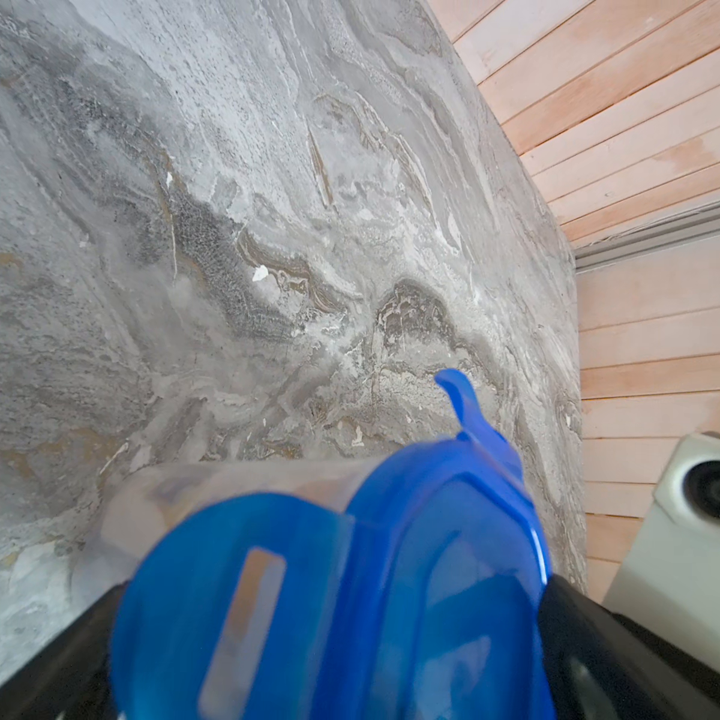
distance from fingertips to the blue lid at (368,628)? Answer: The gap is 0.023 meters.
